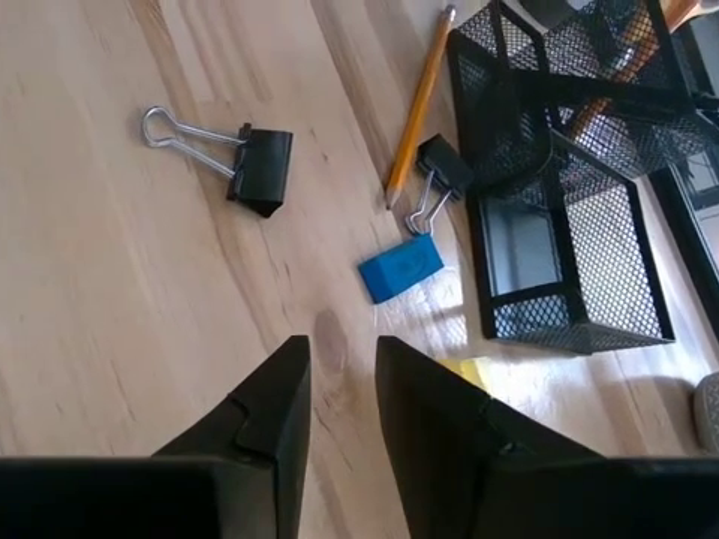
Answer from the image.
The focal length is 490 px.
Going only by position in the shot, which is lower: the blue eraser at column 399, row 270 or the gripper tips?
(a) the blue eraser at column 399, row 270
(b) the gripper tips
(b) the gripper tips

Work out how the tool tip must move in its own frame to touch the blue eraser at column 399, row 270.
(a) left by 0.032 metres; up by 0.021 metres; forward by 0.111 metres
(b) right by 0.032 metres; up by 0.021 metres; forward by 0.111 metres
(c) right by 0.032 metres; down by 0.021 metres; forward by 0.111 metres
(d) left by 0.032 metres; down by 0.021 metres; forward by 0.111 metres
(c) right by 0.032 metres; down by 0.021 metres; forward by 0.111 metres

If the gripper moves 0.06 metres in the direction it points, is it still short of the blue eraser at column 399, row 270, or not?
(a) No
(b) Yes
(b) Yes

